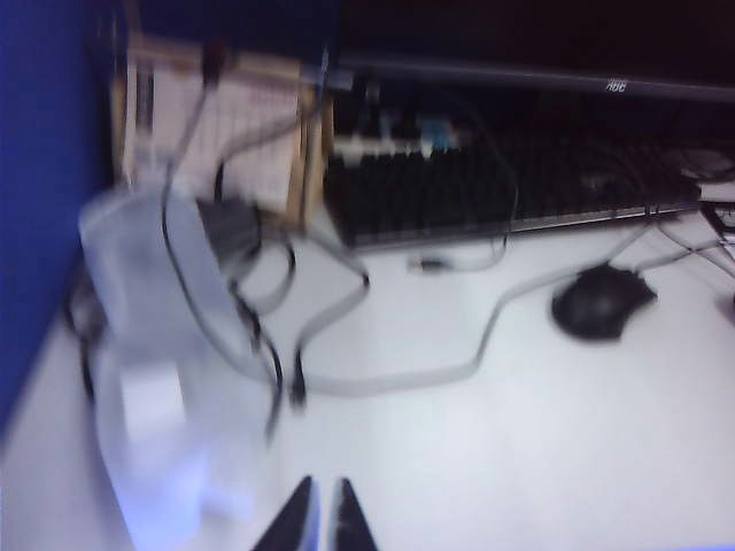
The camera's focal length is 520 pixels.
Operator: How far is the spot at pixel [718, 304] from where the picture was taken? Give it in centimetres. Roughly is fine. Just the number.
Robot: 52
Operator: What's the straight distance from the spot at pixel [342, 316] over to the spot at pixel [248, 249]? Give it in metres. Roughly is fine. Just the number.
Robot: 0.12
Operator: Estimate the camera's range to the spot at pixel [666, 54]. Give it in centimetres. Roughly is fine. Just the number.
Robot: 55
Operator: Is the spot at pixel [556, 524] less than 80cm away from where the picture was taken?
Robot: Yes.
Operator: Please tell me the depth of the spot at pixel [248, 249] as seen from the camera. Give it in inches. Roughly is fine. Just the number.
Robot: 19
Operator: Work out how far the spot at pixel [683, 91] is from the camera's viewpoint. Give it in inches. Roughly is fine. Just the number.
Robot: 23
